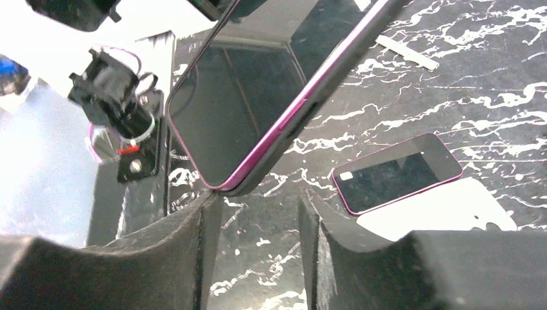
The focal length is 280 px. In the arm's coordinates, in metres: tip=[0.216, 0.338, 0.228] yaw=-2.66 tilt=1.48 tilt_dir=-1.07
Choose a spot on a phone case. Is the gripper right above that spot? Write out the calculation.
Phone case: at (303, 106)
Spot straight below the gripper: (259, 191)
Error right in the picture ≈ 0.031 m
Error up in the picture ≈ 0.007 m
Picture right, in the arm's axes = (cos(yaw), sin(yaw)) = (cos(-2.66), sin(-2.66)) = (-0.886, -0.463)
Picture up, in the arm's axes = (-sin(yaw), cos(yaw)) = (0.463, -0.886)
Move = error right · picture right + error up · picture up = 0.031 · (-0.886, -0.463) + 0.007 · (0.463, -0.886) = (-0.024, -0.021) m
New position = tip + move = (0.216, 0.338) + (-0.024, -0.021) = (0.192, 0.317) m
Length of the move = √((-0.024)² + (-0.021)²) = 0.032 m
Lined up (within 0.02 m)? 0.032 ≥ 0.02, so no
